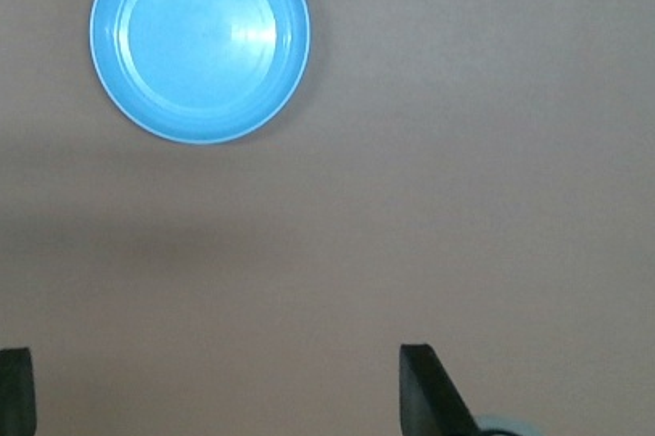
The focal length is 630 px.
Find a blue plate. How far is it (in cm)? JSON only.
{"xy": [200, 16], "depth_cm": 57.5}
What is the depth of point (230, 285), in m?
0.599
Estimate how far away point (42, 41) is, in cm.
58.8
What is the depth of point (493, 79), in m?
0.574
